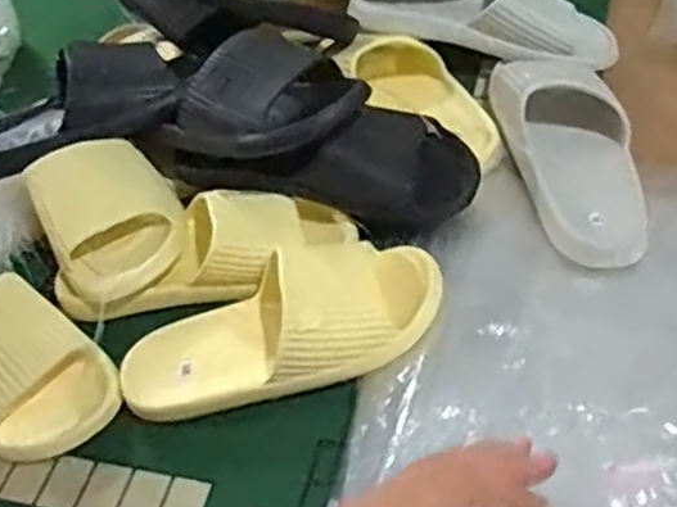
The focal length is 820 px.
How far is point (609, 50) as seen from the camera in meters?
0.74

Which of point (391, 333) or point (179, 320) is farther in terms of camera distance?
point (179, 320)

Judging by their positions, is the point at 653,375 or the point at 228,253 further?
the point at 228,253

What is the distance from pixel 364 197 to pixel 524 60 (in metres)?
0.21

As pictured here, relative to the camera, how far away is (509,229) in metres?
0.64

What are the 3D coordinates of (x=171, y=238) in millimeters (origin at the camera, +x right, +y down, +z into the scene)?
(-134, -13, 669)

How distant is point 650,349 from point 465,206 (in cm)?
18.3

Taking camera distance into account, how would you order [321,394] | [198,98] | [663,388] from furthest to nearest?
1. [198,98]
2. [321,394]
3. [663,388]

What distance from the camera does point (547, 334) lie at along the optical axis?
1.906ft

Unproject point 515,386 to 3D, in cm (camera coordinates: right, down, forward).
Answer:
(12.2, 9.1, 55.3)

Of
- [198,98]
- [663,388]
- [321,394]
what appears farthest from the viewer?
[198,98]

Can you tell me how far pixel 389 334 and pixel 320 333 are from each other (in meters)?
0.05

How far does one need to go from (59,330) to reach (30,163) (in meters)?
0.16

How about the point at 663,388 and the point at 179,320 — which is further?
the point at 179,320

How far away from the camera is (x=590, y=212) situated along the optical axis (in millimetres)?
636

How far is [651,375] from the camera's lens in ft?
1.80

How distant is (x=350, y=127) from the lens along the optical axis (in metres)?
0.65

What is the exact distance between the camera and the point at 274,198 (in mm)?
680

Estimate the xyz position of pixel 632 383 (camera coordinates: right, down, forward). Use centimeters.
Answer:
(20.1, 8.8, 54.8)

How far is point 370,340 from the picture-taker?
1.917 ft

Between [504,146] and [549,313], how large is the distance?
0.17 meters

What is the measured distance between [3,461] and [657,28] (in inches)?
26.54

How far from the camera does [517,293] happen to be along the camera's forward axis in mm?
606
